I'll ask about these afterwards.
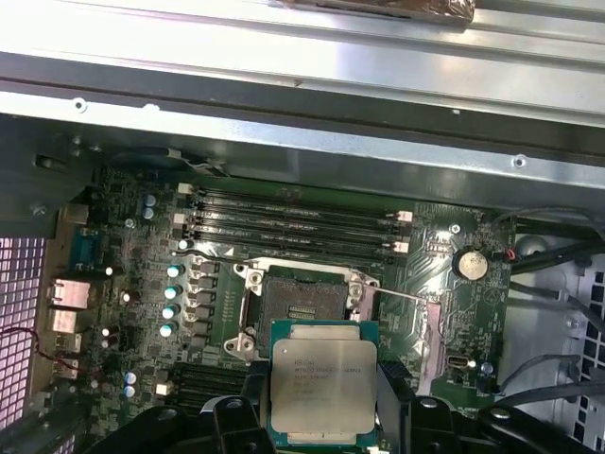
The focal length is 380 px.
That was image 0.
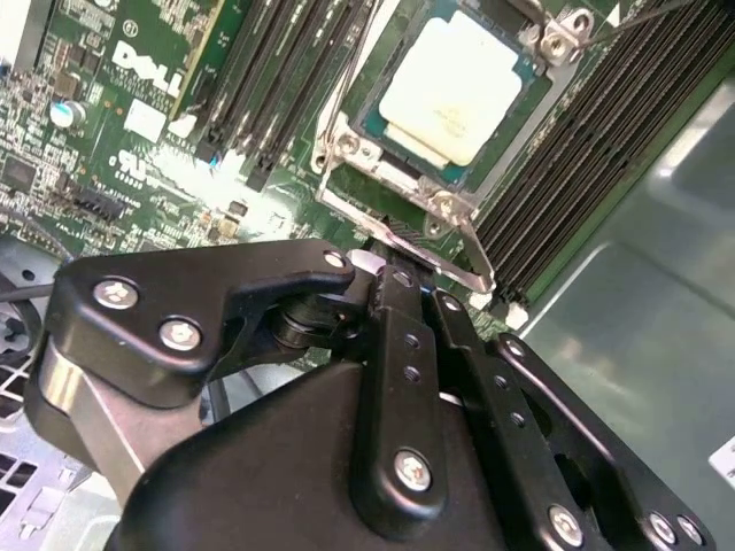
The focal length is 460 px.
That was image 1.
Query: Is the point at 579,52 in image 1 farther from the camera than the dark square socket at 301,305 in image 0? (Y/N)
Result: N
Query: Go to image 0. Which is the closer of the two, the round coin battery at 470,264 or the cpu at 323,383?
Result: the cpu
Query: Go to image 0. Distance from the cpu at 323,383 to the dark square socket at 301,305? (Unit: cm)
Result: 11.1 cm
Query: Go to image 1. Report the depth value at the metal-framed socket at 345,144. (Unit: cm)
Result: 17.9 cm
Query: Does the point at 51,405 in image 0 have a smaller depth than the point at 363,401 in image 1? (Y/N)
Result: N
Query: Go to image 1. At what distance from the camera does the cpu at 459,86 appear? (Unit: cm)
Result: 16.9 cm
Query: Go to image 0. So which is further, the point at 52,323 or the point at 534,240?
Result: the point at 534,240
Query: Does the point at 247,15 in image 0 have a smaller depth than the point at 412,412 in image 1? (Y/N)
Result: N
